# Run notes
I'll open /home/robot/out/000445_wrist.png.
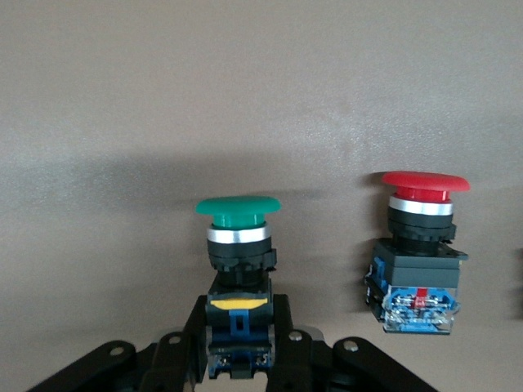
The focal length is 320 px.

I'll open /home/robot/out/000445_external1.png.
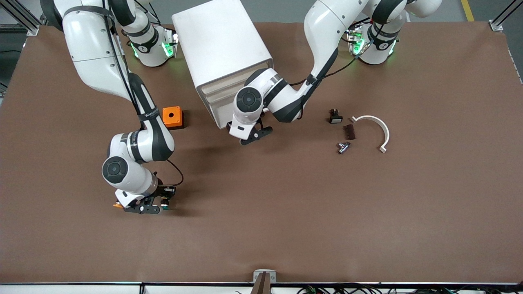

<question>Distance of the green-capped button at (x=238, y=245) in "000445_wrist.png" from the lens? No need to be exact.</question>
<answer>13cm</answer>
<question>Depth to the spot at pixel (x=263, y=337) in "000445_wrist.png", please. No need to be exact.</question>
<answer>13cm</answer>
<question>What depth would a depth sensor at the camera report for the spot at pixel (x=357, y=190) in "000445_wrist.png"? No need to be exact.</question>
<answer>17cm</answer>
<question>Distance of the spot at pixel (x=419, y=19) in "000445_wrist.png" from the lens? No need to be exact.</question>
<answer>16cm</answer>
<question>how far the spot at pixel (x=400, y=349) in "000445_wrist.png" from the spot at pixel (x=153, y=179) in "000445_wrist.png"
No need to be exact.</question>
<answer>17cm</answer>
